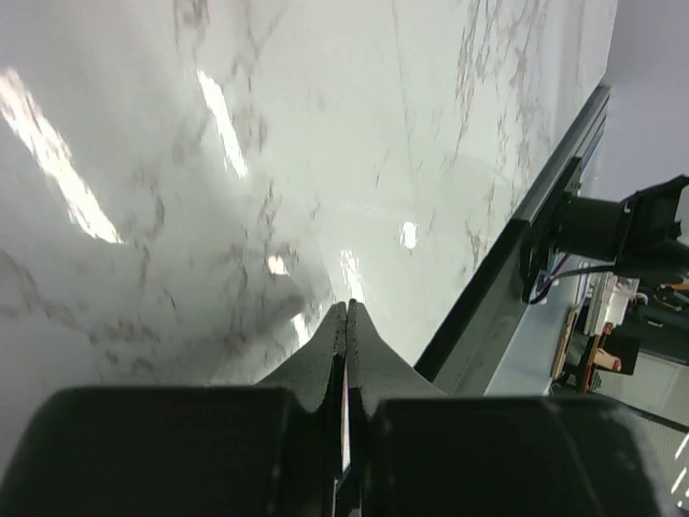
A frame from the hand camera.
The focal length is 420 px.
Taking depth into account, point [433, 308] and point [529, 176] are 7.2 in apart.
Looking through the camera, point [309, 36] is about 4.8 in away.
Depth-wise, of point [68, 185] and point [520, 266], the nearer is point [68, 185].
Of the two, point [433, 308] and point [529, 176], the one nearest the camera is point [433, 308].
Between point [68, 185] and point [309, 36], the distance is 3.0 in.
The 3D distance between point [520, 266] and point [638, 238] comes to 4.4 in.
In camera coordinates, point [475, 366] has a depth of 13.6 in.
